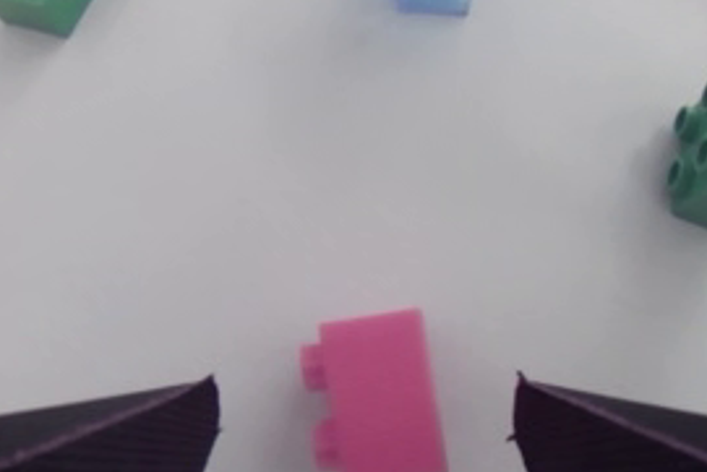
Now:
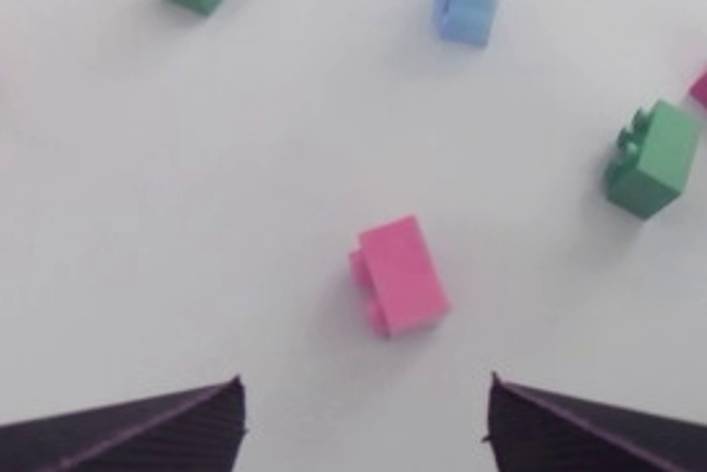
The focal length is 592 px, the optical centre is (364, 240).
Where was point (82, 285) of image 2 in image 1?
out of view
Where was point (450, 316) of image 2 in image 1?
[479, 431]
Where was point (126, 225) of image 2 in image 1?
[2, 357]
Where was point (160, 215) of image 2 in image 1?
[41, 338]
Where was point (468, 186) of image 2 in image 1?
[477, 229]
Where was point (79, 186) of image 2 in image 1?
out of view
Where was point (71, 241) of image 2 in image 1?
out of view
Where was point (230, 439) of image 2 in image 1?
on the gripper
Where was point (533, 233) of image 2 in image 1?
[581, 284]
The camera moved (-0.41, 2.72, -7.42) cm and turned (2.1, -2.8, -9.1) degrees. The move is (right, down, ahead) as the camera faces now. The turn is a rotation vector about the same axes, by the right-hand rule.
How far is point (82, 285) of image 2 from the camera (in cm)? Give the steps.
In image 1: out of view, so can't triangulate
Estimated depth ≈ 20.9 cm
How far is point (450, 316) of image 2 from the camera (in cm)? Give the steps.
In image 1: (479, 431)
Lens distortion: too large to triangulate
Estimated depth ≈ 20.3 cm
